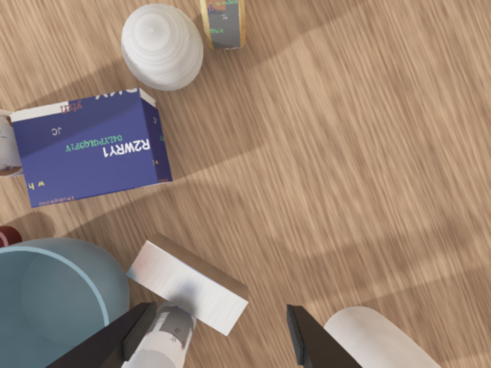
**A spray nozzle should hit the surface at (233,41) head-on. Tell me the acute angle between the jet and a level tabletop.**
7°

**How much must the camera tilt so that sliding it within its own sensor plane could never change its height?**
3°

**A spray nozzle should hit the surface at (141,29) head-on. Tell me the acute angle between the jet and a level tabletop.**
78°

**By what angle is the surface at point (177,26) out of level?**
36°

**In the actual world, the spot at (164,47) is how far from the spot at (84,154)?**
116 mm

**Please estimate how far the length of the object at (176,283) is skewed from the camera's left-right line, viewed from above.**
32°

